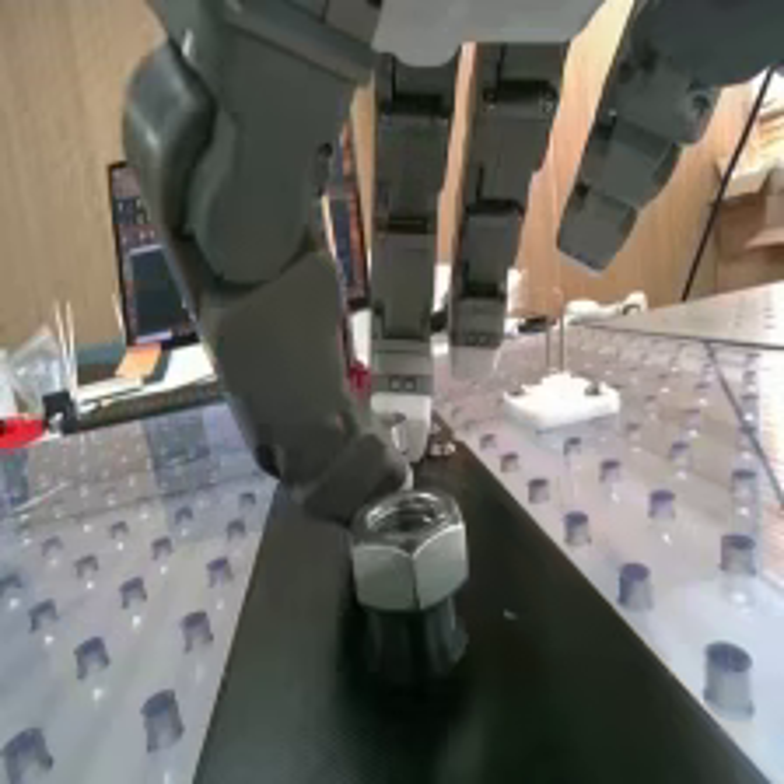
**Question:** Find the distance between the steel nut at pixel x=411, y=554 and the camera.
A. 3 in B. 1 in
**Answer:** A

